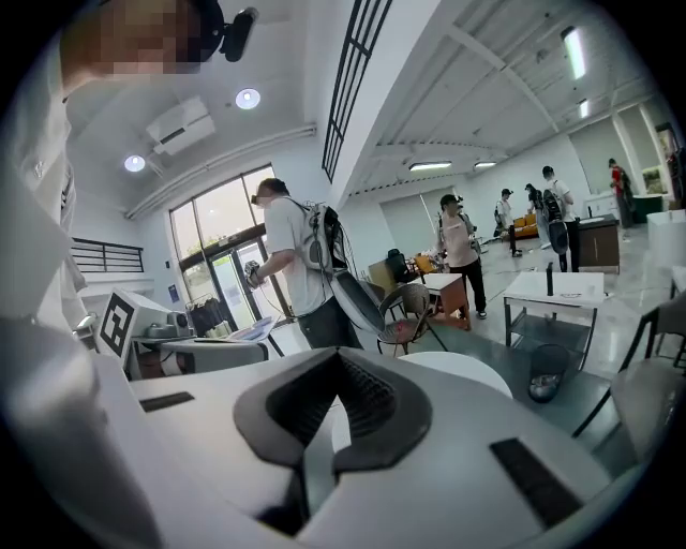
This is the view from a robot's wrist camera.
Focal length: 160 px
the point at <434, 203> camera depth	489 cm
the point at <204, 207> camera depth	385 cm
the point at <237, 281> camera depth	413 cm
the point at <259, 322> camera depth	175 cm
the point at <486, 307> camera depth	192 cm
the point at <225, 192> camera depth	399 cm
